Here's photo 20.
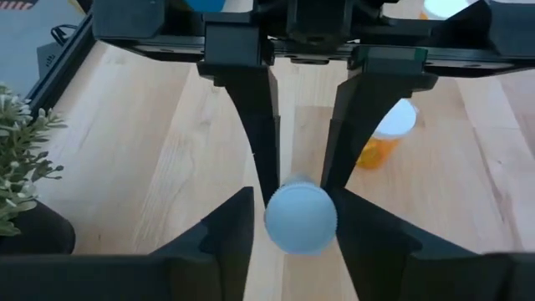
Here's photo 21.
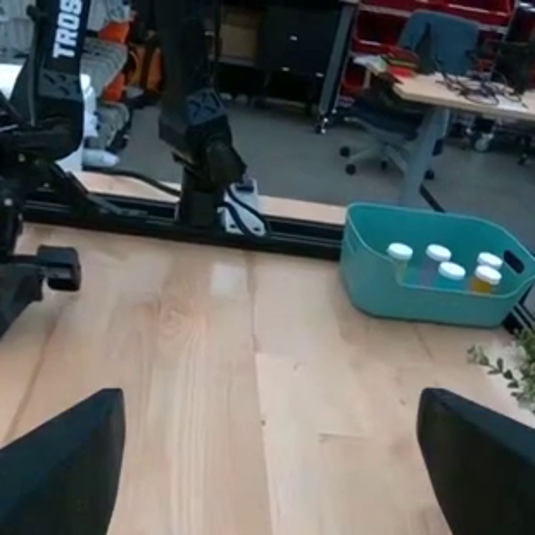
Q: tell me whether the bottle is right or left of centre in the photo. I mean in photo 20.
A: right
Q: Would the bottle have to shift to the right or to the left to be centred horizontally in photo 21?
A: left
